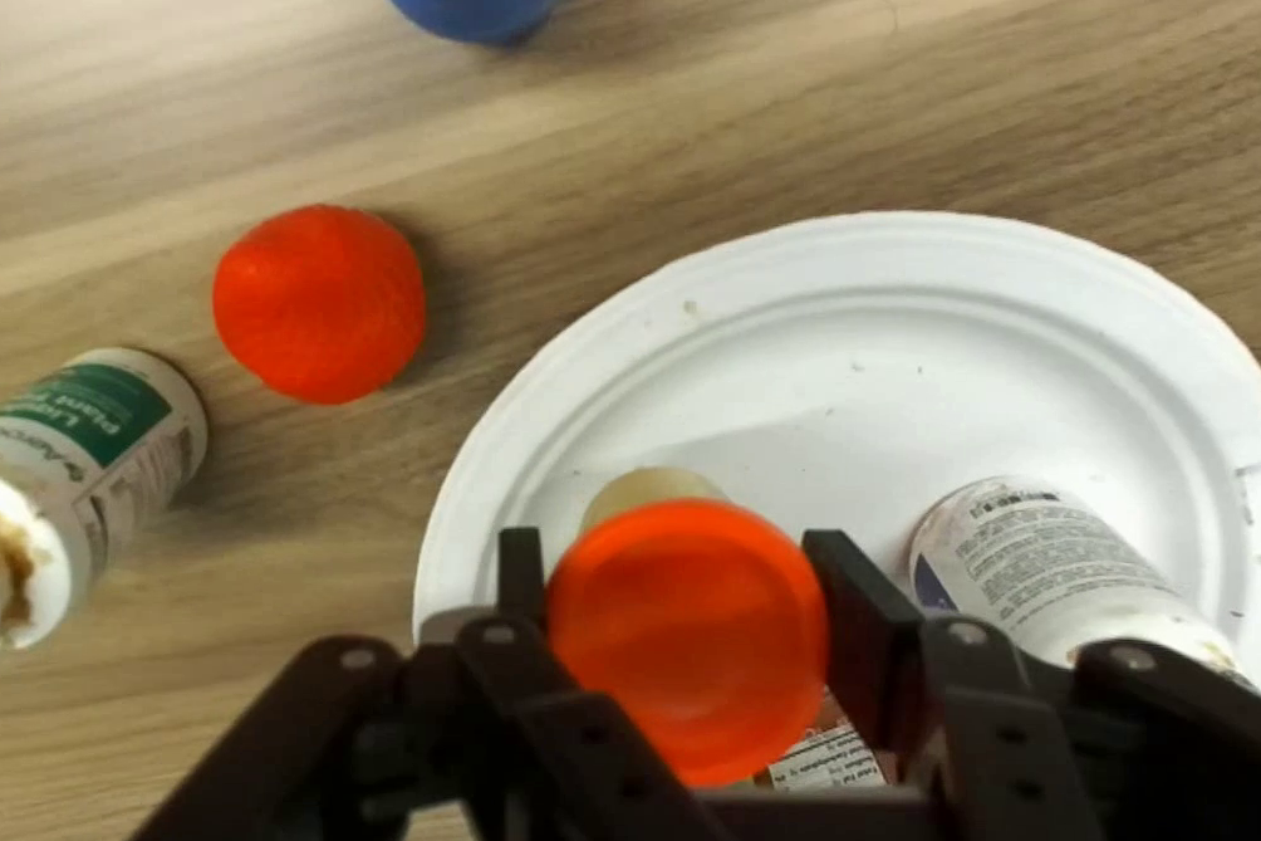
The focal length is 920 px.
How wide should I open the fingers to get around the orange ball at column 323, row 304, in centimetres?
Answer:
4.3 centimeters
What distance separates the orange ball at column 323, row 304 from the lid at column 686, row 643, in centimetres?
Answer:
9.4 centimeters
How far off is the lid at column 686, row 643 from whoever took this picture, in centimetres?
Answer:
15.8 centimeters
